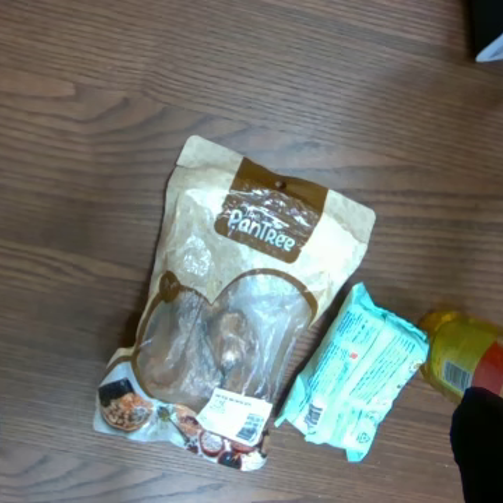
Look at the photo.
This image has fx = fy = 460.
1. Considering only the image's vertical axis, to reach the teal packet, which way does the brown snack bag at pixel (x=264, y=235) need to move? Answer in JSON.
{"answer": "down"}
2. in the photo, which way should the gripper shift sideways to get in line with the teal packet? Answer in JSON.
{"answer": "right"}
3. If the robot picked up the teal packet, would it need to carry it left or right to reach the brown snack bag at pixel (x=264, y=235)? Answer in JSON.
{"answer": "left"}
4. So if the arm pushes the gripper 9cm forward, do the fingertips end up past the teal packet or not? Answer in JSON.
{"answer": false}
